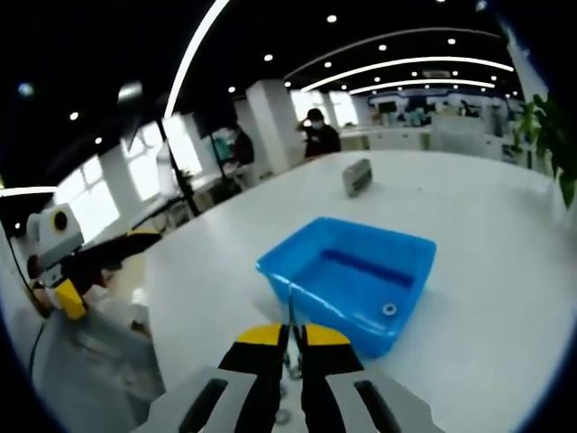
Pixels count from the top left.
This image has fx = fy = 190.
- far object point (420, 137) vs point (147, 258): Point (420, 137).
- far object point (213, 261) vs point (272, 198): Point (272, 198).
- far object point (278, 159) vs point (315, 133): Point (278, 159).
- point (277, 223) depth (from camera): 43.5 cm.
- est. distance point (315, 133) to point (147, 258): 197.2 cm.
